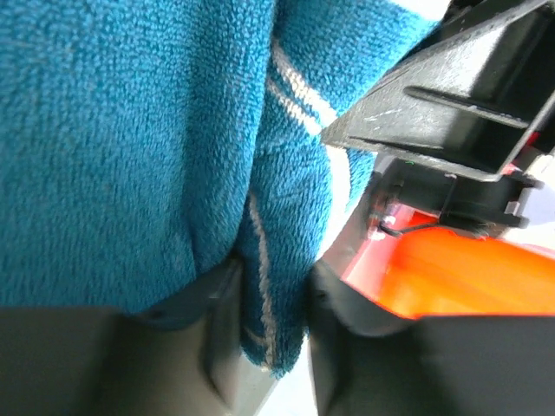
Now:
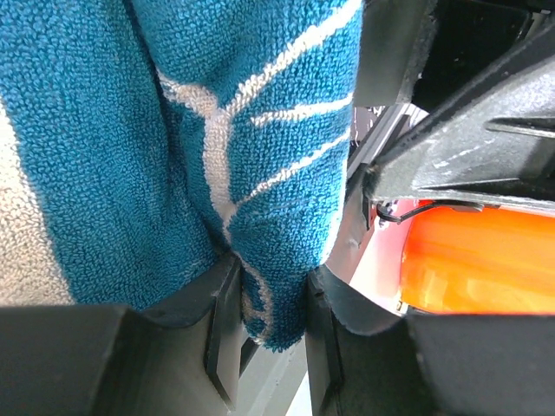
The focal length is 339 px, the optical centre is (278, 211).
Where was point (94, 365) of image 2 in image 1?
on the gripper
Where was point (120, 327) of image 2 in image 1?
on the gripper
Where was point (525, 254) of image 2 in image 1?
[507, 285]
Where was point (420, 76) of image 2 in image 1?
hidden
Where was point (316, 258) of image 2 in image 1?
moved
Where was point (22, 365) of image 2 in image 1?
on the gripper
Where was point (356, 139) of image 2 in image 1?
hidden
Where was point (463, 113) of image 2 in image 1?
moved
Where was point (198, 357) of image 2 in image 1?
on the gripper
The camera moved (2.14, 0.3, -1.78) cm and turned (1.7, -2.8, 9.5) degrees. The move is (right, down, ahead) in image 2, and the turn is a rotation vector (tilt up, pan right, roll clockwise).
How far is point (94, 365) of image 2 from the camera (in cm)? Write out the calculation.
In image 1: it moves with the camera, so can't triangulate
Depth by eye ≈ 3.1 cm
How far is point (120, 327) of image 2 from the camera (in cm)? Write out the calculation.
In image 1: it moves with the camera, so can't triangulate
Depth by eye ≈ 3.3 cm
